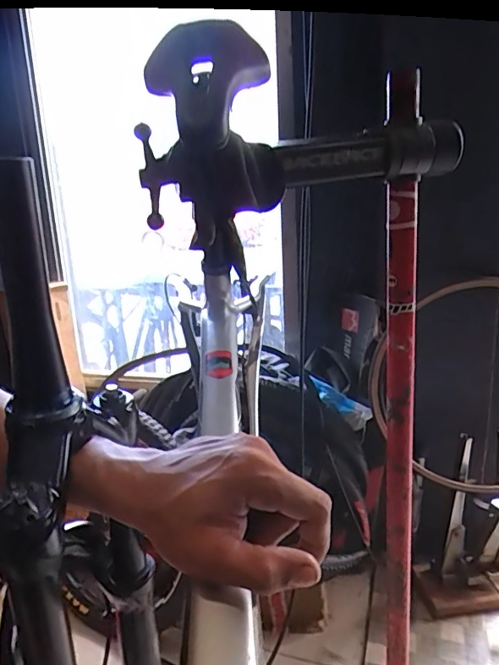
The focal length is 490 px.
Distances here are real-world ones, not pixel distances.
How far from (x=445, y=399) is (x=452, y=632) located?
26.01 inches

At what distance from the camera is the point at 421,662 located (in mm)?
1334

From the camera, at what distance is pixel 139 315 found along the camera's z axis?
2.318 metres

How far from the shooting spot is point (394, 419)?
744mm

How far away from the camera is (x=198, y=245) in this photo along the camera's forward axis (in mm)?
573

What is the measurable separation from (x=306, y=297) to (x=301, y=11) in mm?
810

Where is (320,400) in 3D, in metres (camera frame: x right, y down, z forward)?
(0.216, 0.205, 1.486)

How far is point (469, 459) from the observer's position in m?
1.476

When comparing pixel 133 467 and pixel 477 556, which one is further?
pixel 477 556

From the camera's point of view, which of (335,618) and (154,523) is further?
(335,618)

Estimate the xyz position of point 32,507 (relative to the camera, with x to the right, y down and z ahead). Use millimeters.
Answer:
(-126, 101, 285)

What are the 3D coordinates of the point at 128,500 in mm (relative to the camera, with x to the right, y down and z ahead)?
(-76, 106, 312)

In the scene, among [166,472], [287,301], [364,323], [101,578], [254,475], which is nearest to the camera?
[254,475]

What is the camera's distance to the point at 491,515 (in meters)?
1.414

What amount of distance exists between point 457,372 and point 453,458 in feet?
0.879

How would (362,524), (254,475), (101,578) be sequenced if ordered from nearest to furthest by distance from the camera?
(254,475), (101,578), (362,524)

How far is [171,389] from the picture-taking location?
1846 millimetres

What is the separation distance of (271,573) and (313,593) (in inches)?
51.56

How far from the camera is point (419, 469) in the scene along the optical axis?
1.439 meters

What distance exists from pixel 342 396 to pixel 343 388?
10.8 centimetres

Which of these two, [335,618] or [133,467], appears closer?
[133,467]

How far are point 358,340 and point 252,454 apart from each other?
1.341 metres

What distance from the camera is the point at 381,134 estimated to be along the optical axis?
0.651 metres
